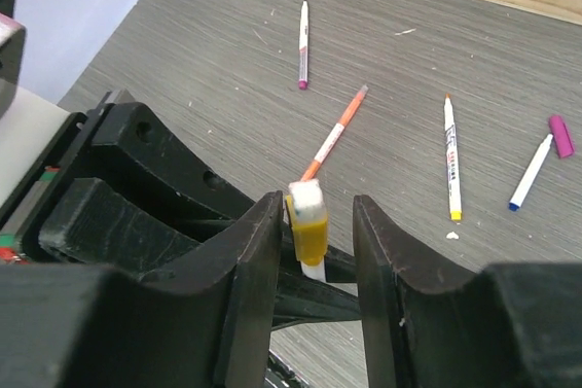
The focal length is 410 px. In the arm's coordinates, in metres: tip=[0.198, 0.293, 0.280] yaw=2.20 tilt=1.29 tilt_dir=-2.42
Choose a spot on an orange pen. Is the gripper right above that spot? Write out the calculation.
Orange pen: at (354, 105)
Where the gripper would land: (316, 202)
Offset right in the image ≈ -0.040 m, after correcting for the viewing angle (in raw pixels, the point is right of the landing spot)
Offset up in the image ≈ 0.188 m
Image right, in the arm's axes = (cos(yaw), sin(yaw)) = (cos(2.20), sin(2.20)) = (-0.589, 0.808)
Image up, in the arm's axes = (-sin(yaw), cos(yaw)) = (-0.808, -0.589)
Move = offset right × image right + offset up × image up = -0.040 × (-0.589, 0.808) + 0.188 × (-0.808, -0.589) = (-0.128, -0.143) m
New position = tip + move = (0.198, 0.293) + (-0.128, -0.143) = (0.070, 0.150) m
Length of the move = √((-0.128)² + (-0.143)²) = 0.192 m
Lined up (within 0.02 m)? 0.192 ≥ 0.02, so no
